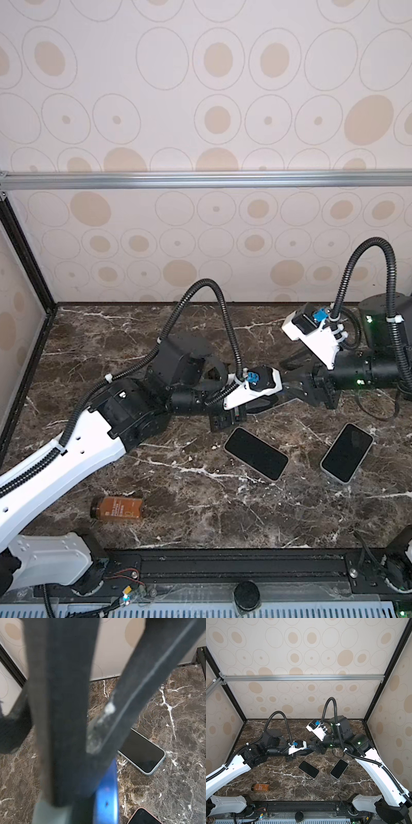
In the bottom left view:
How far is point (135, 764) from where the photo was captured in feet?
1.410

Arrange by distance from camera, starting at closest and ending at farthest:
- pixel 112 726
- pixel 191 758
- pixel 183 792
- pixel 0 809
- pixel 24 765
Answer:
pixel 112 726
pixel 183 792
pixel 191 758
pixel 0 809
pixel 24 765

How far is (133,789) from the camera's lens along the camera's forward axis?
40.4cm

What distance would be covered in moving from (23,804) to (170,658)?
0.532 metres

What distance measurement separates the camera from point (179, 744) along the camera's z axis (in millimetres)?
437

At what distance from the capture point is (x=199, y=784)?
370 millimetres

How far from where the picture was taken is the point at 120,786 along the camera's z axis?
1.372 feet

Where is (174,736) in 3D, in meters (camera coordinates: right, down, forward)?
(0.184, 0.039, 0.454)

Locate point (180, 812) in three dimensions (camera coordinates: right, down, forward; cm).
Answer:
(15.8, 17.6, 35.0)

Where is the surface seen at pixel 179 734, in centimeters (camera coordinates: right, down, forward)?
(19.8, 3.3, 45.4)

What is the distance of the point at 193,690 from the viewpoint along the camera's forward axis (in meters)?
0.523

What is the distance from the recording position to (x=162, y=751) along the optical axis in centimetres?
42.9

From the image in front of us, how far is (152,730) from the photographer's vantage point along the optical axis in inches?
19.02

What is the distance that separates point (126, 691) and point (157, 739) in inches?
17.18

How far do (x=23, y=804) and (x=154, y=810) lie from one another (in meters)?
0.345

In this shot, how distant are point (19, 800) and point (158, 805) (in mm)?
373

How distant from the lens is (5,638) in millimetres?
695

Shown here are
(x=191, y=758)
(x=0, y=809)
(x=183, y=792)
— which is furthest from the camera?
(x=0, y=809)

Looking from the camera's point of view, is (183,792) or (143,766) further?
(143,766)

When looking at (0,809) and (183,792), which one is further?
(0,809)

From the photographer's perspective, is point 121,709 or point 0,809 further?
point 0,809

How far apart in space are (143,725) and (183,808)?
0.222 meters

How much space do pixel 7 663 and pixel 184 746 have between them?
73.0 cm
